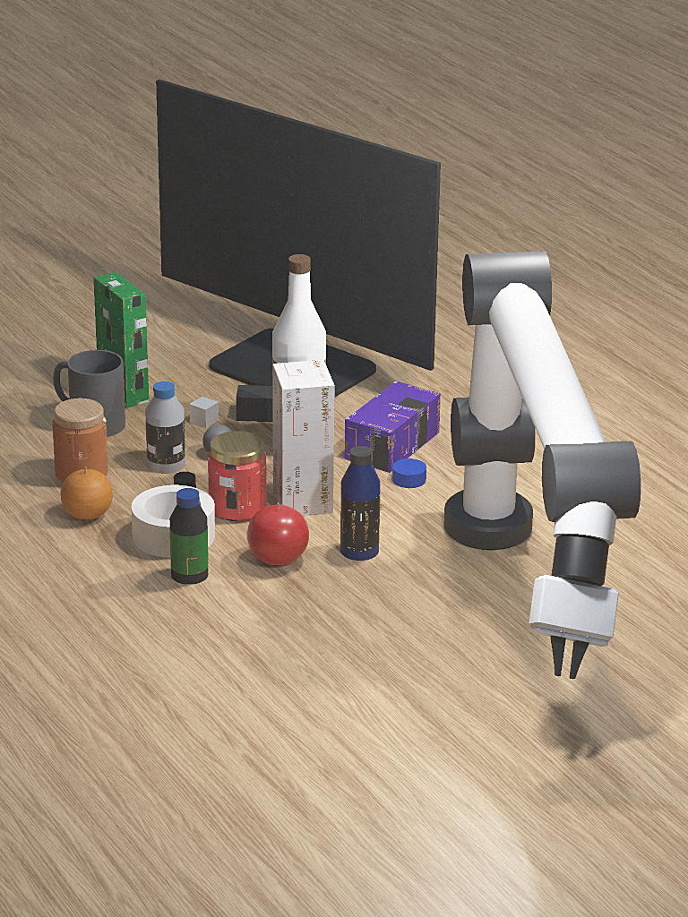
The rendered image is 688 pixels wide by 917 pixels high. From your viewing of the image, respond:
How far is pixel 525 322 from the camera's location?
2959 mm

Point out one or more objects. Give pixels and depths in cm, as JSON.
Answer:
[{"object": "mug", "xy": [96, 384], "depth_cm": 345.4}, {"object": "jar", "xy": [79, 437], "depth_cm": 332.9}]

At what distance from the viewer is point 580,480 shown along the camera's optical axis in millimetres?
2775

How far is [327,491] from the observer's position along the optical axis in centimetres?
329.8

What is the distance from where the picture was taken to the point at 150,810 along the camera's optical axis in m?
2.730

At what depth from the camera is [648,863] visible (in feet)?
8.719

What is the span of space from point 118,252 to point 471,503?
1.077m

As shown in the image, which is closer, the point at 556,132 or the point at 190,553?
the point at 190,553

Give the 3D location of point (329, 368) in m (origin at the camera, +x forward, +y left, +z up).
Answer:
(3.678, 0.023, 0.138)

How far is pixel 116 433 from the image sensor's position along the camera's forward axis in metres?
3.508

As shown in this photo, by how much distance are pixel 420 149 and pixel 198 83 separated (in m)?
0.547

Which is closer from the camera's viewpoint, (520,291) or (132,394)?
(520,291)

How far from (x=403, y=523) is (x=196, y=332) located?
2.179 feet

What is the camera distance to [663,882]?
2.629 m

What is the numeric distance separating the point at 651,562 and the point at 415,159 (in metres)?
0.662

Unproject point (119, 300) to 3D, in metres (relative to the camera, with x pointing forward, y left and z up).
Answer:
(3.501, 0.327, 0.230)

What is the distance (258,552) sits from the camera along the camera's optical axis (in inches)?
124.72

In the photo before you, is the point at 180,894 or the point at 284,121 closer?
the point at 180,894
